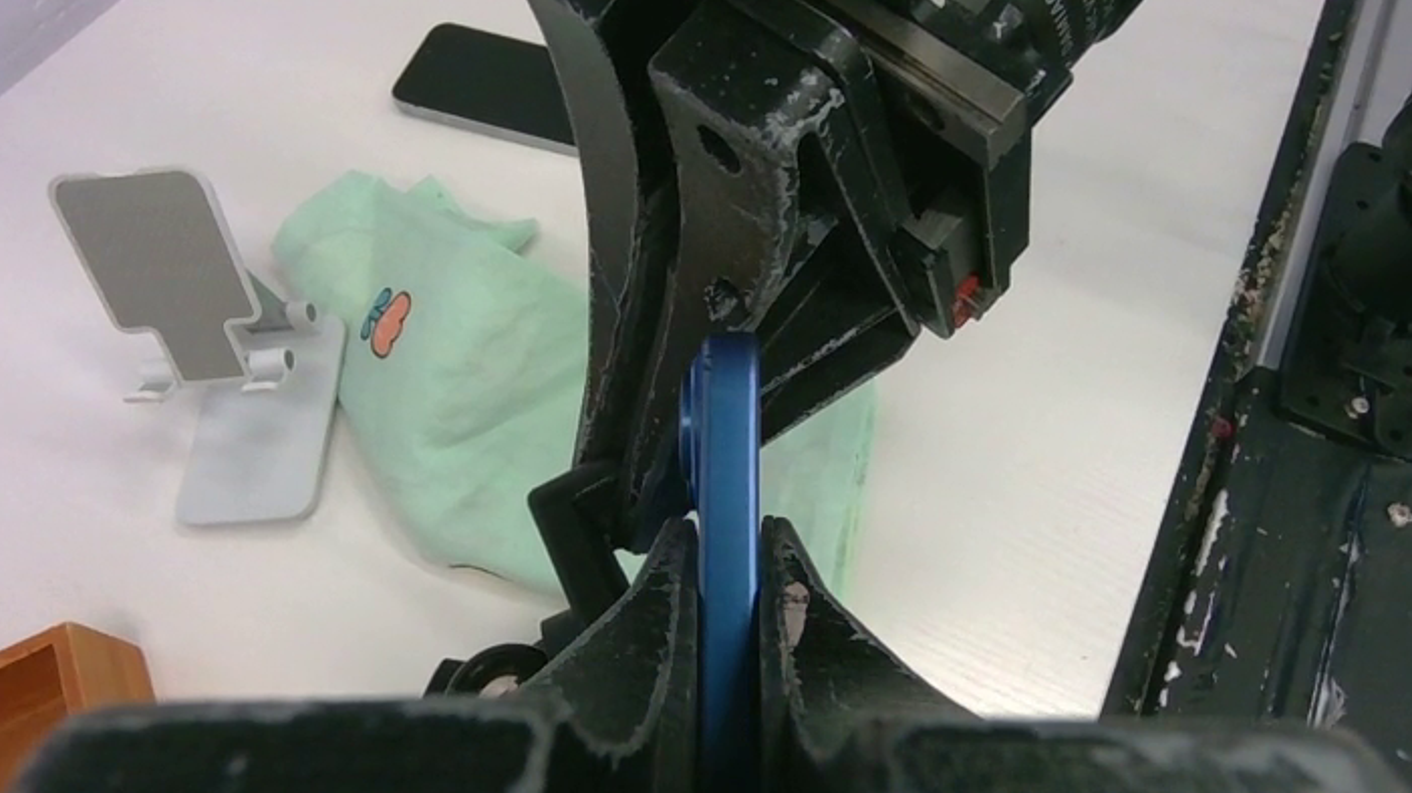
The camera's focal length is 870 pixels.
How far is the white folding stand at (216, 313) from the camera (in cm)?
36.7
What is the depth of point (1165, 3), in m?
0.56
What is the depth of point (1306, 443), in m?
0.42
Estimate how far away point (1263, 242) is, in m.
0.48
